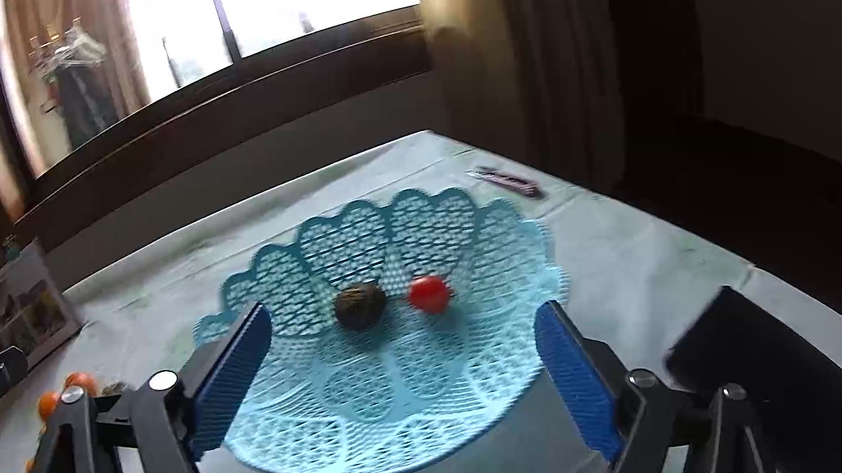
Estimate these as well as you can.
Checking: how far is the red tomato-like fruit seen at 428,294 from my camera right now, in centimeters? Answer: 22.3 centimeters.
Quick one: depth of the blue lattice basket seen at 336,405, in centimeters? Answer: 18.7 centimeters.
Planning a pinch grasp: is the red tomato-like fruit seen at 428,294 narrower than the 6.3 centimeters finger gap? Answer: Yes.
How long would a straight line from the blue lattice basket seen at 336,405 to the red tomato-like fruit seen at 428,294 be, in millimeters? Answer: 89 millimeters.
